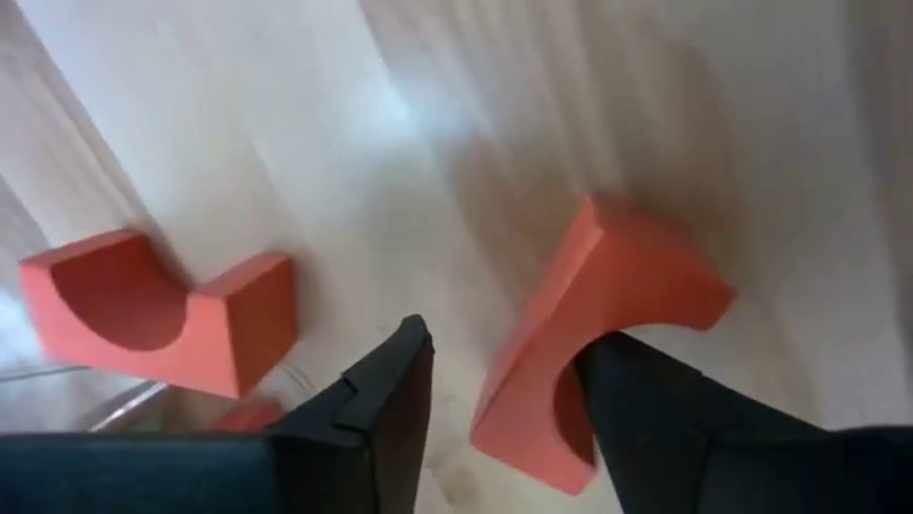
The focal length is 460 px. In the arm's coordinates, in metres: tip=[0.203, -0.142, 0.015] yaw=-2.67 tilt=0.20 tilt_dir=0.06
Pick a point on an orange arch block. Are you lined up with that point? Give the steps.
Orange arch block: pixel (201, 340)
Where the gripper would land: (503, 342)
Gap right in the image ≈ -0.072 m
Gap up in the image ≈ 0.001 m
Image right, in the arm's axes = (cos(yaw), sin(yaw)) = (cos(-2.67), sin(-2.67)) = (-0.891, -0.454)
Image up, in the arm's axes = (-sin(yaw), cos(yaw)) = (0.454, -0.891)
Move = gap right × image right + gap up × image up = -0.072 × (-0.891, -0.454) + 0.001 × (0.454, -0.891) = (0.065, 0.032) m
New position = tip + move = (0.203, -0.142) + (0.065, 0.032) = (0.268, -0.110) m
Length of the move = √(0.065² + 0.032²) = 0.072 m
Lined up (within 0.02 m)? 0.072 ≥ 0.02, so no
